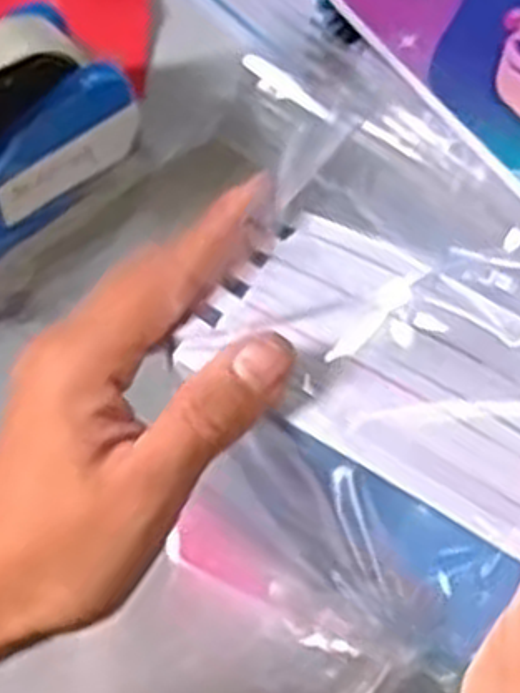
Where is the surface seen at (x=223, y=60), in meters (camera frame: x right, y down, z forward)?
(-0.018, -0.143, 0.607)

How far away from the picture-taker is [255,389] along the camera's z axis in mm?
321

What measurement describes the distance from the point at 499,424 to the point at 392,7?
0.849 feet

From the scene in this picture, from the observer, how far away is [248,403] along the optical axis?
1.055 feet

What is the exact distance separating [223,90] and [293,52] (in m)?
0.06

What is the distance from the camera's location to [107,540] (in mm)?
324

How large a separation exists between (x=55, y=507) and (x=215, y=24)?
0.35m

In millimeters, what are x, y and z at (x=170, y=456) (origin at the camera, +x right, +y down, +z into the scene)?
(-23, 28, 319)

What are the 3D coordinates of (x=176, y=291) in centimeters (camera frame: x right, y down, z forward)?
(-2.3, -1.5, 33.7)

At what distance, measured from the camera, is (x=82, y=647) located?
515 mm

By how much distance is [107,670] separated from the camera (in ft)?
1.67

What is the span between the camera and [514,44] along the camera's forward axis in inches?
20.54

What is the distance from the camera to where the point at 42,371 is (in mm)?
333

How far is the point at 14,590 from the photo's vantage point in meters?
0.33

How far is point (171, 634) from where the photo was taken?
0.52m

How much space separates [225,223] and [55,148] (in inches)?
8.04
